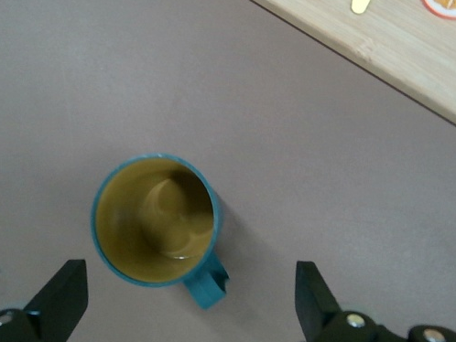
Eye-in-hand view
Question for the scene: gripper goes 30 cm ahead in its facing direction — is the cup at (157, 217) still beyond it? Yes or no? no
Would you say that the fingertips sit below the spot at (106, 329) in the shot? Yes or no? no
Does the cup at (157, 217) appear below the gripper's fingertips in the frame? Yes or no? no
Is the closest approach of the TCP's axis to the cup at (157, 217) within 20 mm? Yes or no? no
